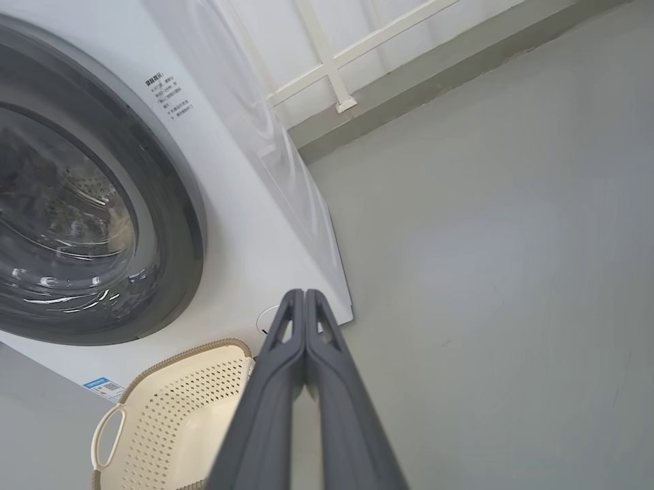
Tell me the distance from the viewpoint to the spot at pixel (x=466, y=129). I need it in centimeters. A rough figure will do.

91cm

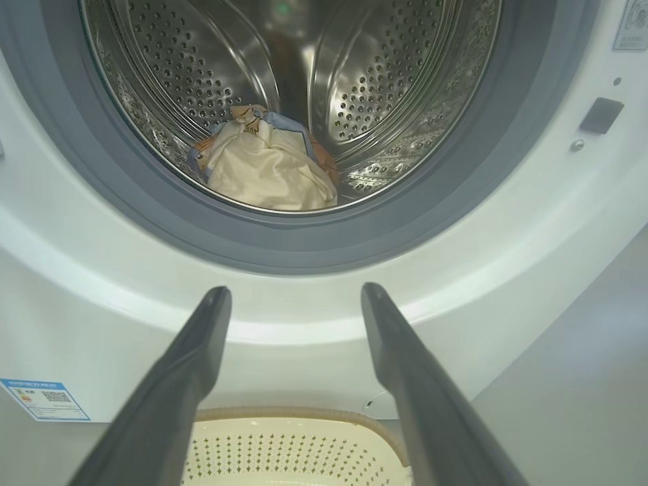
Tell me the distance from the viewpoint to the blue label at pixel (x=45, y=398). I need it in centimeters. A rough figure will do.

34cm

